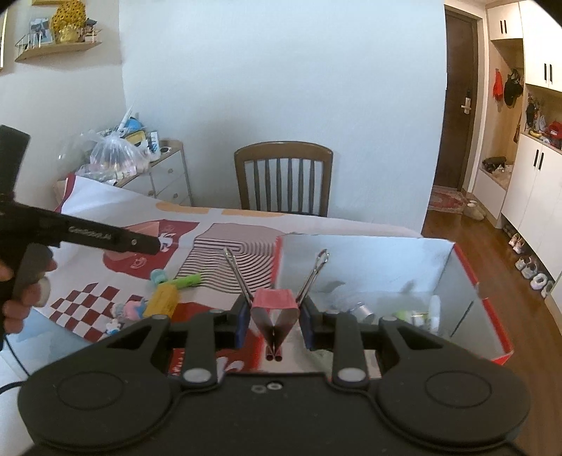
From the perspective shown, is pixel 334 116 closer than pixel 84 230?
No

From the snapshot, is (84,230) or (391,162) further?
(391,162)

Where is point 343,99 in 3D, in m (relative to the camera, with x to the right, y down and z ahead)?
(0.301, -0.619, 1.009)

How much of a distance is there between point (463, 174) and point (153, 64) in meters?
3.12

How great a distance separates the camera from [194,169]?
1349mm

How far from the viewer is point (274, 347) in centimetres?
12.0

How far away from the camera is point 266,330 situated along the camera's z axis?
0.12 m

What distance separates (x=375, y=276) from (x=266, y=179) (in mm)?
963

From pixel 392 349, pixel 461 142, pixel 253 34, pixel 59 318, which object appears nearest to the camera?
pixel 392 349

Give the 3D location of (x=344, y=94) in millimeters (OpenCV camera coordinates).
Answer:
(305, -639, 994)

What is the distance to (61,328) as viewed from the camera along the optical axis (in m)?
0.35

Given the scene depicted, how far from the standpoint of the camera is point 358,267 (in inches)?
15.34

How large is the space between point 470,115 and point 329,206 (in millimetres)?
2305

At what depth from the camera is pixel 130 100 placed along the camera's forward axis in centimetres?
115.9

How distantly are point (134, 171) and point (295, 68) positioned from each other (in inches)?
32.18

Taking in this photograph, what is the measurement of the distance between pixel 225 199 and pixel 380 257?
1.15 m

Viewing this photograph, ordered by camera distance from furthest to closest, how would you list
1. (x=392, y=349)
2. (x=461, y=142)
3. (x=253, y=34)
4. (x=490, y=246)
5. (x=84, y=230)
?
(x=461, y=142), (x=490, y=246), (x=253, y=34), (x=84, y=230), (x=392, y=349)

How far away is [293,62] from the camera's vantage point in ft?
3.15

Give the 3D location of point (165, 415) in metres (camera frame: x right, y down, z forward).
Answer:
(-0.023, 0.036, 0.042)

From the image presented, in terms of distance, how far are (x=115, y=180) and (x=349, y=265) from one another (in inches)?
35.70

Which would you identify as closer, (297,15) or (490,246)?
(297,15)

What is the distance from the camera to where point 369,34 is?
0.81m

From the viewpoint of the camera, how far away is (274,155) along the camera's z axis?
46.28 inches
